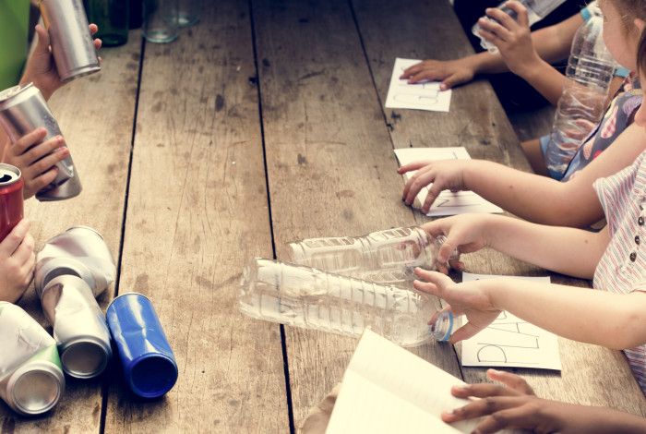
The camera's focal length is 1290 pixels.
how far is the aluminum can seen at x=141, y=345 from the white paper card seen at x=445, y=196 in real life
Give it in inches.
23.1 inches.
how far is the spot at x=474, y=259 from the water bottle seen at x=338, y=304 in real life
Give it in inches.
8.4 inches.
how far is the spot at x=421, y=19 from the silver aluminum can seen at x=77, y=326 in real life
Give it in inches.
45.3 inches.
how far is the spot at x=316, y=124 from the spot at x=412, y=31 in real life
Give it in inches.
16.3 inches.
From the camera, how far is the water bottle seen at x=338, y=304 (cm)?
158.0 centimeters.
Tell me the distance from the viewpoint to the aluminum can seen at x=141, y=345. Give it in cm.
140.4 centimeters.
